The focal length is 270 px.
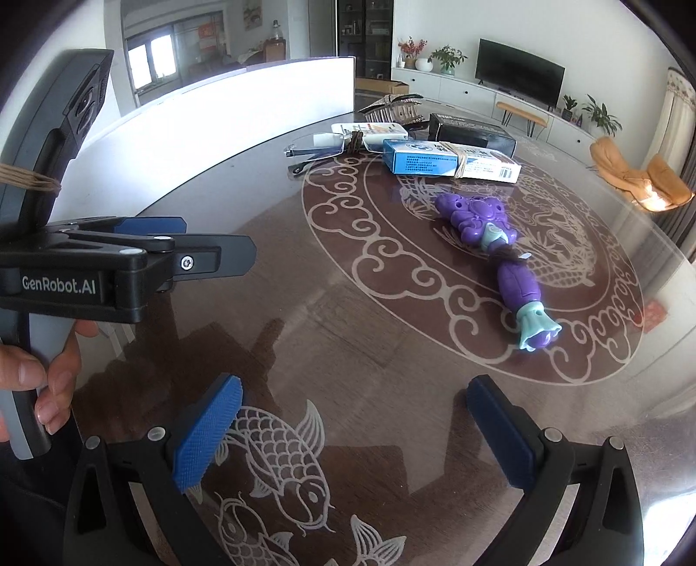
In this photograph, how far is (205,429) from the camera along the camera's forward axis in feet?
0.240

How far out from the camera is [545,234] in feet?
0.615

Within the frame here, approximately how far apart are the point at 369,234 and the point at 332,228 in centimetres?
2.6

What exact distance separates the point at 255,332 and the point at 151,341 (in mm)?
72

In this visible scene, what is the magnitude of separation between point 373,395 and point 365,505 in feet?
0.163

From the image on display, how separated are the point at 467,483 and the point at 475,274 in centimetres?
12.1

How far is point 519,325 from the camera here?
134 mm

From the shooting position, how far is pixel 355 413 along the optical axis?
0.358 feet

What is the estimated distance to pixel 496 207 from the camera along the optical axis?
173 mm

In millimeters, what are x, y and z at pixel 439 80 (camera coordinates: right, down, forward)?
(882, -2234, 1968)

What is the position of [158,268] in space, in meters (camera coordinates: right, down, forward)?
(-0.059, -0.009, 0.066)

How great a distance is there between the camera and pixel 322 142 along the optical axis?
0.255 m

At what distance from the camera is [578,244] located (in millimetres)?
183

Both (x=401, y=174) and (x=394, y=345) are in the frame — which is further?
(x=401, y=174)

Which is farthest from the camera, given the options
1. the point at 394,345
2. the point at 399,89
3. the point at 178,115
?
the point at 399,89

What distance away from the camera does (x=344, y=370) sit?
12.1 centimetres

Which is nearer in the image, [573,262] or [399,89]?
[573,262]
